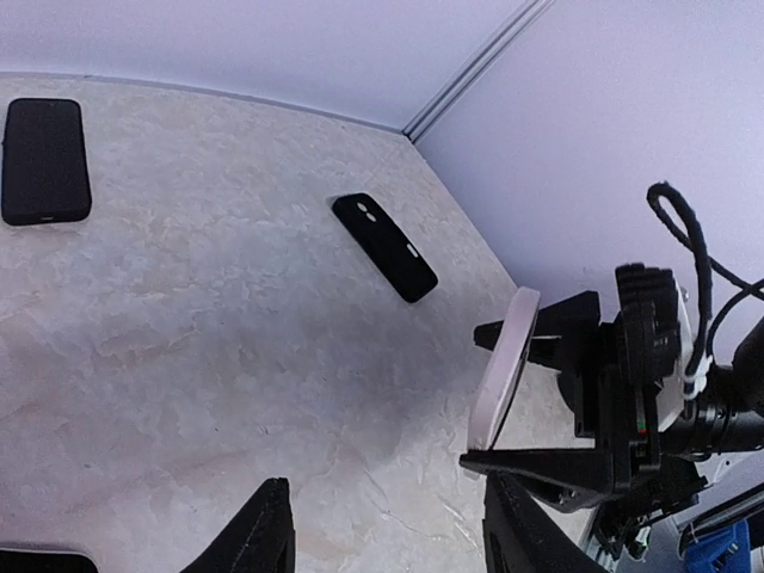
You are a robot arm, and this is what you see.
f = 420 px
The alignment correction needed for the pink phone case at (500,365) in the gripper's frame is 5 centimetres right and 2 centimetres down.
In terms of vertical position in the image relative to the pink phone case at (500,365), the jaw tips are further down.
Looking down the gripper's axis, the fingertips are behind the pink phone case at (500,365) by 8 centimetres.
